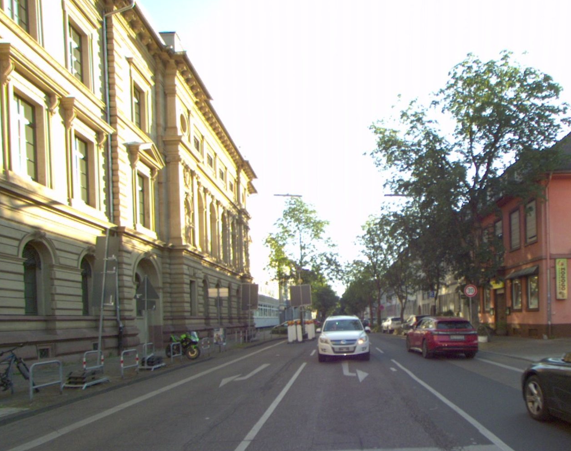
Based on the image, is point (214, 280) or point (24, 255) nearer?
point (24, 255)

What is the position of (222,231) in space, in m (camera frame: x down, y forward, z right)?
(0.73, 34.49, -4.78)

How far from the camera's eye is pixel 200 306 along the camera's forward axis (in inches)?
1035

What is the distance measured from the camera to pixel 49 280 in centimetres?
1564

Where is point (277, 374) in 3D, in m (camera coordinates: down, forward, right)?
(4.53, 12.13, -0.25)

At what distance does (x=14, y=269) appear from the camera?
13972mm

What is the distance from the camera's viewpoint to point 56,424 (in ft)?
23.7

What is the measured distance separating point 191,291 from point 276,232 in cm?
2125

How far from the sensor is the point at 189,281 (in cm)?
2487

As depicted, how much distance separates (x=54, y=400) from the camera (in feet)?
29.8

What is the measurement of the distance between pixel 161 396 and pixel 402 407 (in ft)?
18.5

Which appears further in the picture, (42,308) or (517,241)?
(517,241)

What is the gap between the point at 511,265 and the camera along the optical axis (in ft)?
76.0

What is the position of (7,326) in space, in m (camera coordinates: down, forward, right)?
(3.17, 13.28, -8.34)

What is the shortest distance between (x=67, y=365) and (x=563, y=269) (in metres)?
22.1

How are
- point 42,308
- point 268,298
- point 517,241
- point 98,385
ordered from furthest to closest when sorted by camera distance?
1. point 268,298
2. point 517,241
3. point 42,308
4. point 98,385

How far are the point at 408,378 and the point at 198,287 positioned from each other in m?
18.5

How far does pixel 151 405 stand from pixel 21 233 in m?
9.00

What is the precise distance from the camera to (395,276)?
3745 centimetres

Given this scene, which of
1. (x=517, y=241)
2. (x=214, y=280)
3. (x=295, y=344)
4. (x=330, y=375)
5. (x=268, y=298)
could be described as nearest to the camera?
(x=330, y=375)

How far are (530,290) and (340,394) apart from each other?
17.4m

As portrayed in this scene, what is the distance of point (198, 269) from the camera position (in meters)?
26.5

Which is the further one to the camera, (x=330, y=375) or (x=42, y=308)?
(x=42, y=308)
